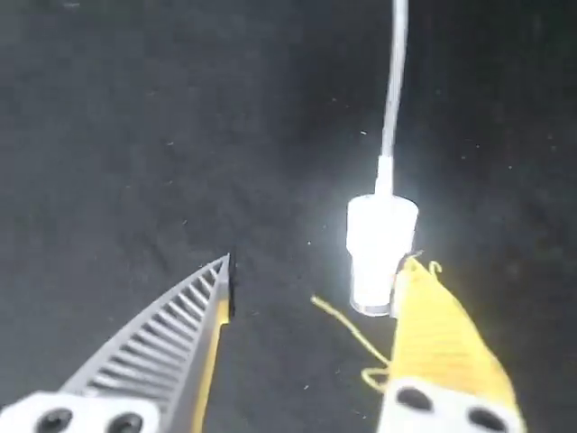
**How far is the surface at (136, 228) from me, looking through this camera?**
Estimated at 176 millimeters.

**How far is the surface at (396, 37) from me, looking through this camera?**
Estimated at 124 millimeters.

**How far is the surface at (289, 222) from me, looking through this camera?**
Estimated at 157 millimeters.

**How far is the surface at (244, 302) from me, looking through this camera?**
Estimated at 176 millimeters.

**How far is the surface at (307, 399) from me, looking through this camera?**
Estimated at 188 millimeters.

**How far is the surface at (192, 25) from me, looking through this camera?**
Estimated at 137 millimeters.

